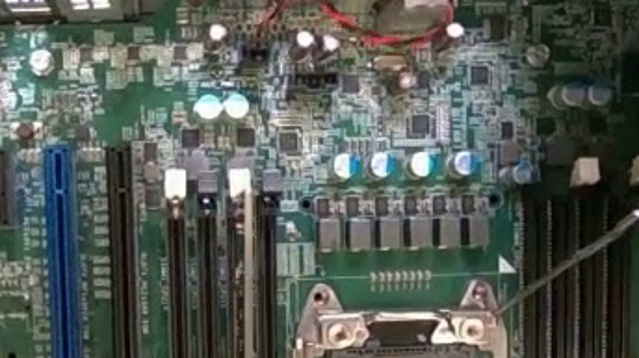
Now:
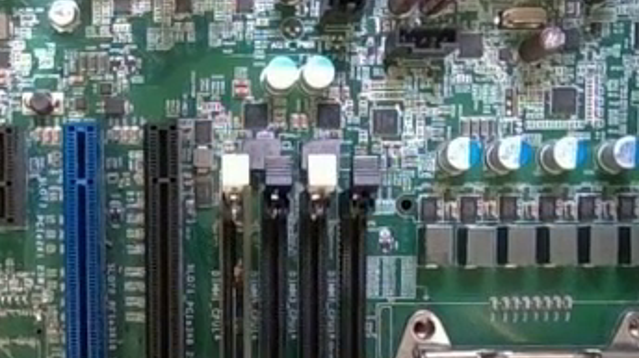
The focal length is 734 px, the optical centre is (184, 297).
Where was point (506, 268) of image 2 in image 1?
[381, 250]
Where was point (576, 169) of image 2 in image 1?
[430, 176]
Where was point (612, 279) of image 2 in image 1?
[458, 257]
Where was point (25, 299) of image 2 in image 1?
[15, 283]
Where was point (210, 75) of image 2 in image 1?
[155, 107]
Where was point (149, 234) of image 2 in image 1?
[112, 231]
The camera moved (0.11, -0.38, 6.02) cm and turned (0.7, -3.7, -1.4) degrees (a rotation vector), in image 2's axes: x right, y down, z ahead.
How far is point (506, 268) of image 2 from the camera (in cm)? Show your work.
In image 1: (381, 250)
Lens distortion: small
Corrected for the turn = (381, 250) rotated by (-0.7, 3.7, 1.4) degrees = (434, 264)
Shift in x = 434 - 506 = -72 px
Pixels from centre = 434 - 184 = 250 px
Depth = (focal length × move right - pixels from centre × move ahead) / shift = (734 × 0.11 - 250 × 6.02) / (-72) = (80.74 - 1505) / (-72) = -1424.26 / (-72) = 19.8 cm
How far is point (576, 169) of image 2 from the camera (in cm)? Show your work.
In image 1: (430, 176)
Lens distortion: small
Corrected for the turn = (430, 176) rotated by (-0.7, 3.7, 1.4) degrees = (486, 189)
Shift in x = 486 - 576 = -90 px
Pixels from centre = 486 - 184 = 302 px
Depth = (focal length × move right - pixels from centre × move ahead) / shift = (734 × 0.11 - 302 × 6.02) / (-90) = (80.74 - 1818.04) / (-90) = -1737.3 / (-90) = 19.3 cm
